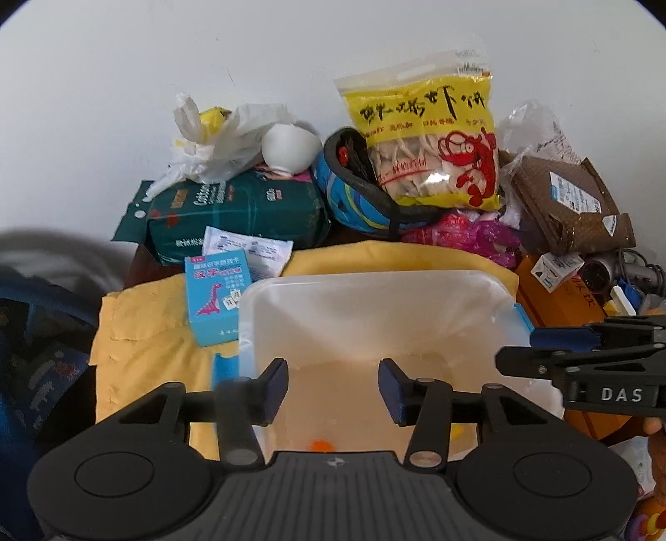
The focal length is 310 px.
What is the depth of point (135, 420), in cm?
7.1
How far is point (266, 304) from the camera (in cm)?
26.9
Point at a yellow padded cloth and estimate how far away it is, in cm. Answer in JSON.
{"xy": [146, 333], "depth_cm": 32.8}
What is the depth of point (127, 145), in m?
0.46
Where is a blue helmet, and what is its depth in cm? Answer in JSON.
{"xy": [354, 200], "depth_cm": 45.2}
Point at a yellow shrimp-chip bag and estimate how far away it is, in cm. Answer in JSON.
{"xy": [429, 137], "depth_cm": 43.7}
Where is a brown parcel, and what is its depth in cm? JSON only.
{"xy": [570, 200], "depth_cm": 40.3}
